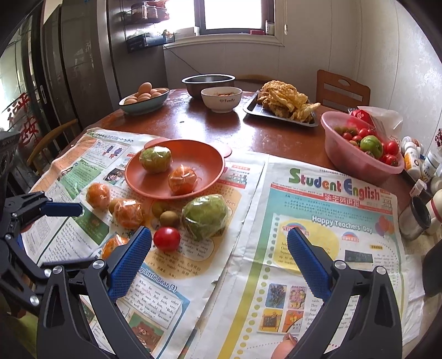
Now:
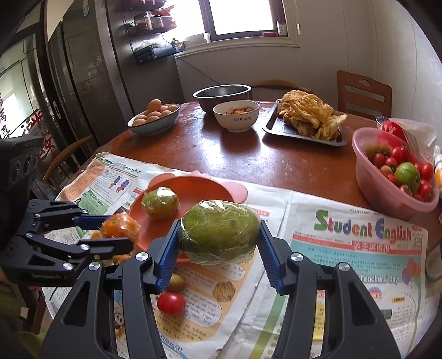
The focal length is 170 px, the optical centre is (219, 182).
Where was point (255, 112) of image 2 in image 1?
[238, 96]
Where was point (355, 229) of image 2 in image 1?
[325, 184]
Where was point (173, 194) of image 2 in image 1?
[168, 150]
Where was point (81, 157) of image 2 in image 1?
[62, 142]
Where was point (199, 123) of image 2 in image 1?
[186, 105]
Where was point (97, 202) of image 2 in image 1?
[90, 168]
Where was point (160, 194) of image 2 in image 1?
[157, 150]
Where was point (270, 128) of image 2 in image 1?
[250, 110]
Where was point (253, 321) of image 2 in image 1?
[244, 252]
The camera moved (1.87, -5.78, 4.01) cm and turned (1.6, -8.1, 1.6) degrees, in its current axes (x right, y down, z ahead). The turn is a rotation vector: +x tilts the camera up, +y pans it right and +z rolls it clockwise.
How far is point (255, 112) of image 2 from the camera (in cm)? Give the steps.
In image 1: (238, 96)
Lens distortion: too large to triangulate
Depth: about 35.9 cm
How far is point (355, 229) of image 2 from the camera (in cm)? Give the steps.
In image 1: (325, 184)
Lens distortion: too large to triangulate
Depth: about 16.4 cm
